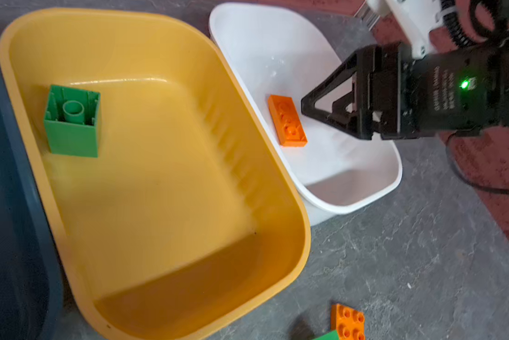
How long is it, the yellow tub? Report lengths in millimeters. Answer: 244
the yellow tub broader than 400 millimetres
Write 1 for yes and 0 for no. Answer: 0
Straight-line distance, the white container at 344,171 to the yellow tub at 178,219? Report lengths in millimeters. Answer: 218
